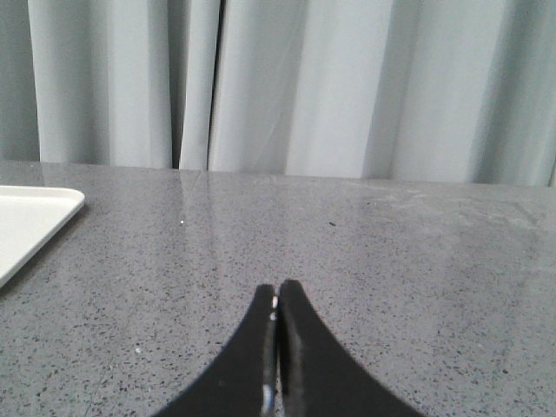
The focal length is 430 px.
How far into the scene is the spot at pixel (x=372, y=380), counting from the camera (millimeters)? Leave out the unit. -> 69
How far into the scene is the spot at pixel (x=418, y=397), counting from the camera (millimeters)? Leave out the unit. -> 237
How far into the scene is the spot at pixel (x=73, y=396), counting from the camera (millimeters)? Leave out the unit. -> 221
How far into the scene is the spot at pixel (x=320, y=172), counting from the camera (millimeters)? Leave out the unit. -> 671
How far into the scene is the spot at pixel (x=210, y=102), counting from the camera (millimeters)? Leave out the unit. -> 616
How far into the scene is the spot at pixel (x=188, y=166), counting from the camera (millimeters)? Leave out the unit. -> 638
Between the spot at pixel (x=372, y=380) and the spot at pixel (x=210, y=102), what's the distance (millimeters)? Leave out the unit. -> 582
